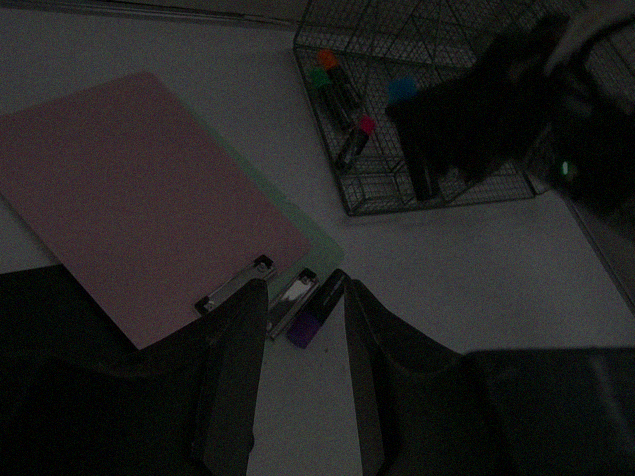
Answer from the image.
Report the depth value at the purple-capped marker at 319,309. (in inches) about 16.7 in
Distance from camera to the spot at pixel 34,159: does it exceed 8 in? yes
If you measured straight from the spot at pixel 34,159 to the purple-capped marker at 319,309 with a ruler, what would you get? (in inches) about 13.0 in
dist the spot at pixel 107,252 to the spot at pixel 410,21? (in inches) about 22.3 in
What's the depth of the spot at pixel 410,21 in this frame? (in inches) about 24.5 in
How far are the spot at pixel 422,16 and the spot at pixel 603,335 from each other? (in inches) about 23.1 in
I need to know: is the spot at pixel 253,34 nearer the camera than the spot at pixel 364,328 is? no
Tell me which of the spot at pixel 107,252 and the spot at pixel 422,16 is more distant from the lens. the spot at pixel 422,16
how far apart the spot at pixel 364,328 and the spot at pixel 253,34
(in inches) about 24.0 in
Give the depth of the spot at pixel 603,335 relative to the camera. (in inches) about 24.1 in
